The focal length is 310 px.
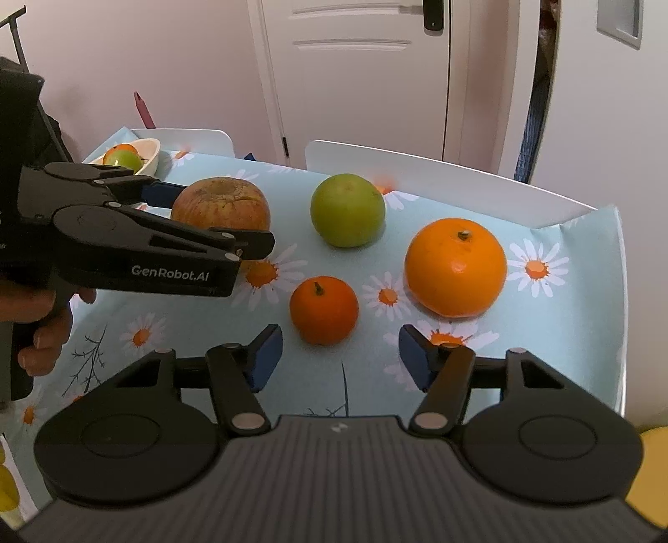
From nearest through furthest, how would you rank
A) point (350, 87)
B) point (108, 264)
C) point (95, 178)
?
point (108, 264) < point (95, 178) < point (350, 87)

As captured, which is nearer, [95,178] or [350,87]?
[95,178]

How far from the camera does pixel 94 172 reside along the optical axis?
0.496ft

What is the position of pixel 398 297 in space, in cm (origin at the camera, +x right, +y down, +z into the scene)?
(3.8, 2.4, 19.0)

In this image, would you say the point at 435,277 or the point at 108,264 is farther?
the point at 435,277

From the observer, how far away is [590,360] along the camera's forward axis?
0.403 ft

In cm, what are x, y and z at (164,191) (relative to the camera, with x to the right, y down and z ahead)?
(-12.5, -4.8, 19.6)

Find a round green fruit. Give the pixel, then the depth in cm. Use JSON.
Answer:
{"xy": [347, 210], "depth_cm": 19.6}

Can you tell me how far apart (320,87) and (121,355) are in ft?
4.028

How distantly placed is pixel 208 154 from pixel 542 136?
0.375 m

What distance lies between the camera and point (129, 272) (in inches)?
3.87

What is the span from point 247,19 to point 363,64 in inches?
21.94

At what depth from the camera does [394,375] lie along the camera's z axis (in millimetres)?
155

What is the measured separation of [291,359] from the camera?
0.167m

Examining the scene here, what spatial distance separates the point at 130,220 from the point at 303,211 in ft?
0.516

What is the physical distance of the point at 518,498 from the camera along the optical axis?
0.033m

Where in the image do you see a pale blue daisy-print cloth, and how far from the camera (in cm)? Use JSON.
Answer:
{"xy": [563, 334], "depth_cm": 15.0}

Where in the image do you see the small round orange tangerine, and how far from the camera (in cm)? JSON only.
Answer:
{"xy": [323, 308], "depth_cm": 15.8}

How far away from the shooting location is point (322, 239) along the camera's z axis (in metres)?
0.232

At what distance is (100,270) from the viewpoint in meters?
0.090
